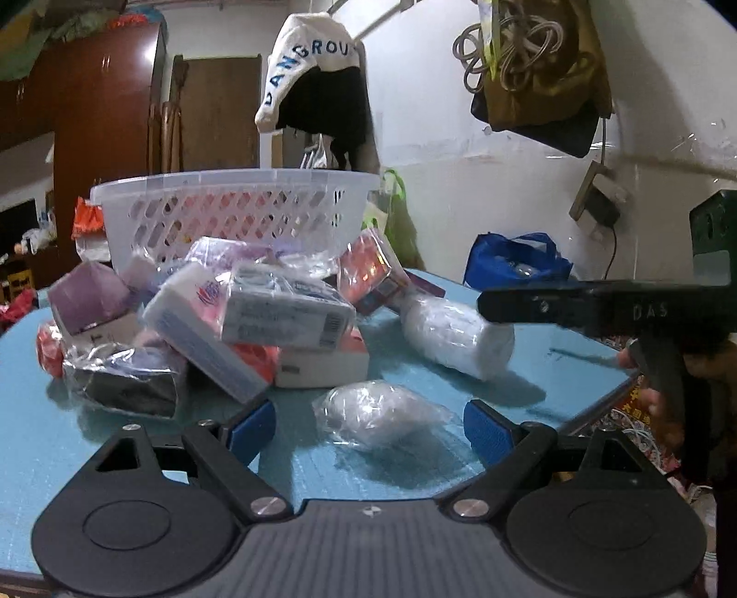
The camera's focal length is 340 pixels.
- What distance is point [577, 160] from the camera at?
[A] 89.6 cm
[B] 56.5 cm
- B
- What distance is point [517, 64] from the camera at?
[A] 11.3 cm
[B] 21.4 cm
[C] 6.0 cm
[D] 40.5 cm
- D
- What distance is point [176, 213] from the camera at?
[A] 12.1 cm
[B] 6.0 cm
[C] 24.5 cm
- C
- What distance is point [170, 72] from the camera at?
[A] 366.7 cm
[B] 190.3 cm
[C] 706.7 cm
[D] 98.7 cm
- B
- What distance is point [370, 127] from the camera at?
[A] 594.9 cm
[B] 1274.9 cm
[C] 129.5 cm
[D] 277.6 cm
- C
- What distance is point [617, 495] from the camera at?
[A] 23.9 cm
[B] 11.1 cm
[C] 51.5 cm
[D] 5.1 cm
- D
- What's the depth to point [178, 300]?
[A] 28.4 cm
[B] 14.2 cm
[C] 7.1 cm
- B
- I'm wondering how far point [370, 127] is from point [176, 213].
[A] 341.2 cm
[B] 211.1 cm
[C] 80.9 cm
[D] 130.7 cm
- D
